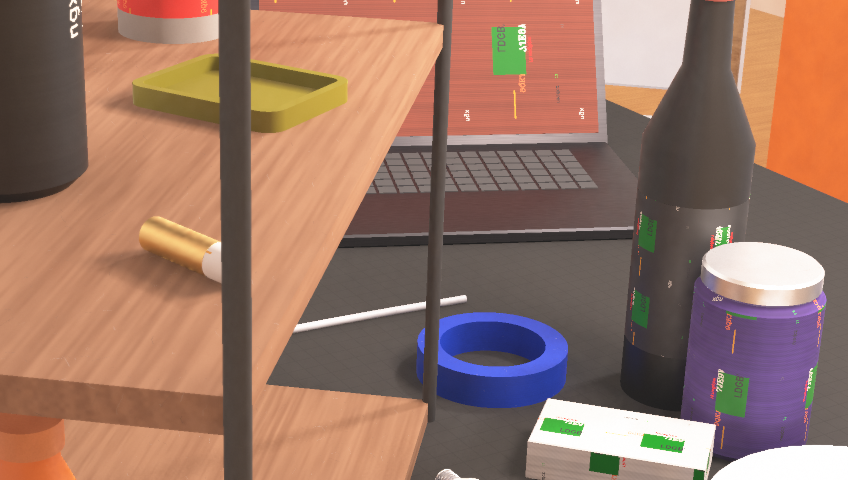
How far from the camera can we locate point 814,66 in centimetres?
306.6

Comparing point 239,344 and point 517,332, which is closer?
point 239,344

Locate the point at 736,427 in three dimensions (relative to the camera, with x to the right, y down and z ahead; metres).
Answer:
(0.201, 0.121, 1.042)

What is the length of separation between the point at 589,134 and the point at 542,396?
562mm

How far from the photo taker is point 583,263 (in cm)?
136.8

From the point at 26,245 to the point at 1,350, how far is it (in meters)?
0.10

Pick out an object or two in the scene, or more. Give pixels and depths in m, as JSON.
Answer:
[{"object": "jar", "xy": [754, 347], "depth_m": 1.020}]

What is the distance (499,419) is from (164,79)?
1.261 ft

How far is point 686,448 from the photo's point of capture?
101.6cm

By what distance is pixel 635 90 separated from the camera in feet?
14.67

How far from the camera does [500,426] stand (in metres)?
1.09

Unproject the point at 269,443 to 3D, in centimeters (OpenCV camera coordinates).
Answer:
(-9.8, 13.0, 103.0)

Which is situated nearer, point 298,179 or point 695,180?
point 298,179

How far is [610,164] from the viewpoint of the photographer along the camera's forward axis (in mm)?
1575

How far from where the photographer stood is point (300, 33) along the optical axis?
961mm

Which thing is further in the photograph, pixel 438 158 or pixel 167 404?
pixel 438 158

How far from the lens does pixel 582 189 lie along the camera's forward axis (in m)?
1.50
